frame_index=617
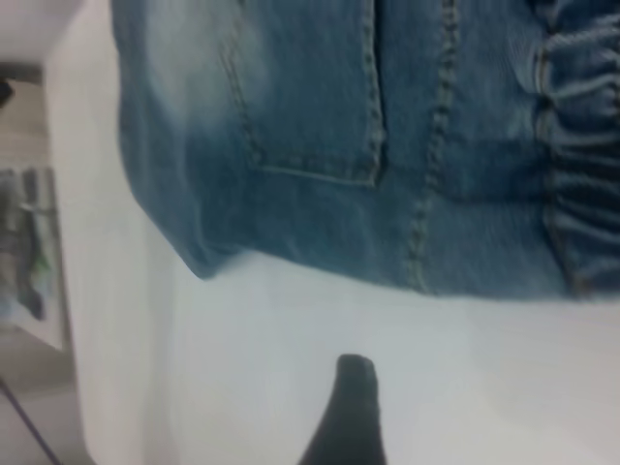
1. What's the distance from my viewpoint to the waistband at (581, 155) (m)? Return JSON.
{"result_m": 0.144}
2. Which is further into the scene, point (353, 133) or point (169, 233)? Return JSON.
{"result": "point (169, 233)"}
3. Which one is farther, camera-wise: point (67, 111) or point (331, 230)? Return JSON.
{"result": "point (67, 111)"}
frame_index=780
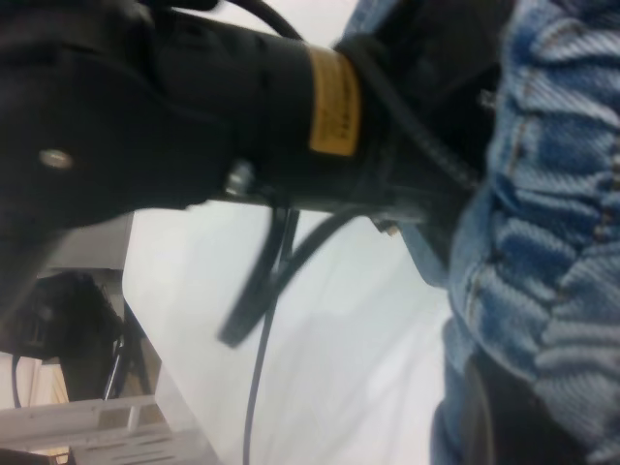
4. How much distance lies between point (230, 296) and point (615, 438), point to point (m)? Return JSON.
{"result_m": 0.539}
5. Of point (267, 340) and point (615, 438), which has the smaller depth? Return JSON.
{"result": "point (615, 438)"}
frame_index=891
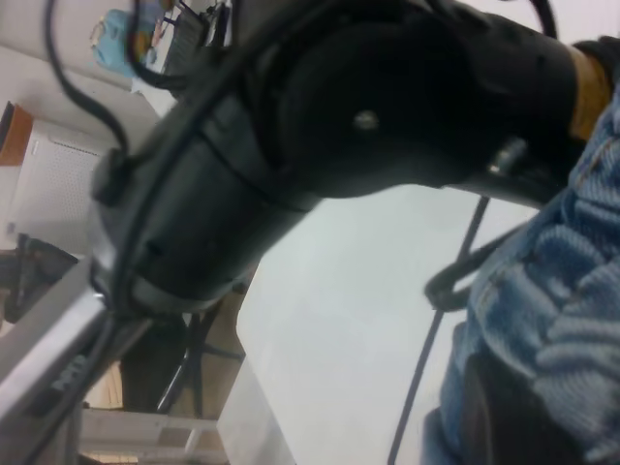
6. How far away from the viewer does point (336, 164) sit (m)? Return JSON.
{"result_m": 0.197}
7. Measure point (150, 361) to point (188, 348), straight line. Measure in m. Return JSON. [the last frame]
{"result_m": 0.270}
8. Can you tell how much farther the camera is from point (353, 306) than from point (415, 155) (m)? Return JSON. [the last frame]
{"result_m": 0.430}
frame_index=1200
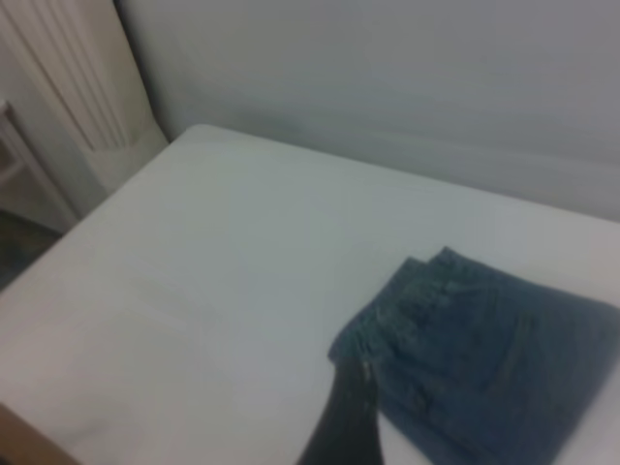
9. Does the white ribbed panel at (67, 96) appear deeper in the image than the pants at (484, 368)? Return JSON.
{"result": true}
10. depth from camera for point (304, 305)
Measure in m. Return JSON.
{"result_m": 0.796}
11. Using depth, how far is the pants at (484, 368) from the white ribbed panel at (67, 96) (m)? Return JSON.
{"result_m": 0.915}
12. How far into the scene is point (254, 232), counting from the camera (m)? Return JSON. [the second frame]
{"result_m": 0.581}
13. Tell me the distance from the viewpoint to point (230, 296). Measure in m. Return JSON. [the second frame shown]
{"result_m": 0.617}
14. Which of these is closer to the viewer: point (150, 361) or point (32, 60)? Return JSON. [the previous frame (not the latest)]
{"result": "point (150, 361)"}
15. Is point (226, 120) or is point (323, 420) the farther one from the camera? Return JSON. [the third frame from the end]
{"result": "point (323, 420)"}
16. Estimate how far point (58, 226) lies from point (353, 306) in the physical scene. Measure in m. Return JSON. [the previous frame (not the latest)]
{"result_m": 3.192}
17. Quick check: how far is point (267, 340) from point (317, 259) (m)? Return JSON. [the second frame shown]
{"result_m": 0.110}
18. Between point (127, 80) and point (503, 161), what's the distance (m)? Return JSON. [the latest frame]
{"result_m": 0.725}
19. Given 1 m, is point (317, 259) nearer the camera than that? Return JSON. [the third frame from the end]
{"result": true}
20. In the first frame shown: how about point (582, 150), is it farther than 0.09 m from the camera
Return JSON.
{"result": true}
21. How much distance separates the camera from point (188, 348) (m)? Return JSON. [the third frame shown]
{"result_m": 2.785}
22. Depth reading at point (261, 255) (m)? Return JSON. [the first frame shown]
{"result_m": 0.373}
